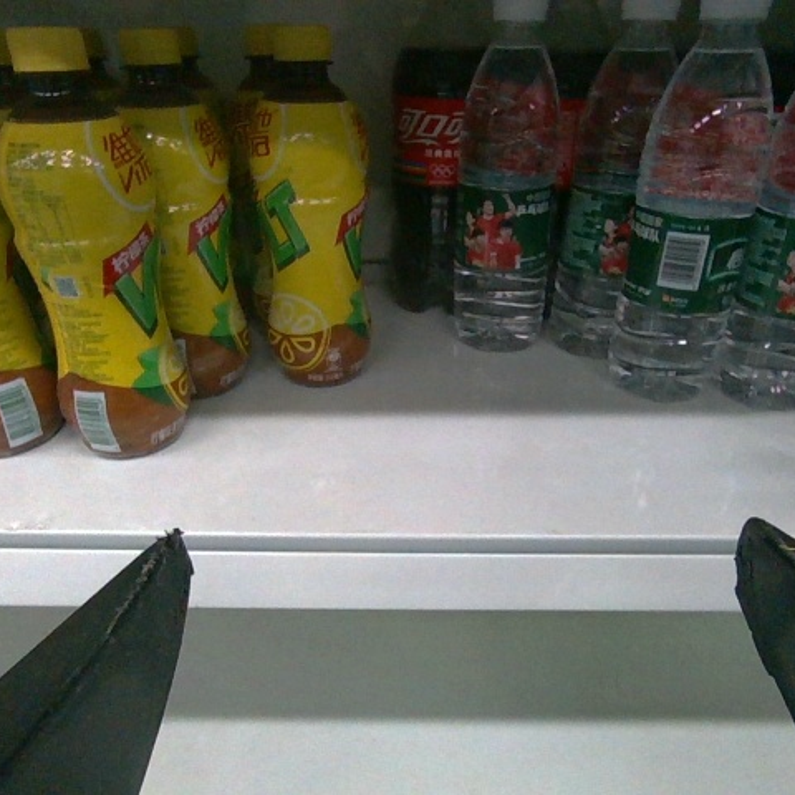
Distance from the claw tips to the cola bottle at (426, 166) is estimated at 42.1 centimeters.
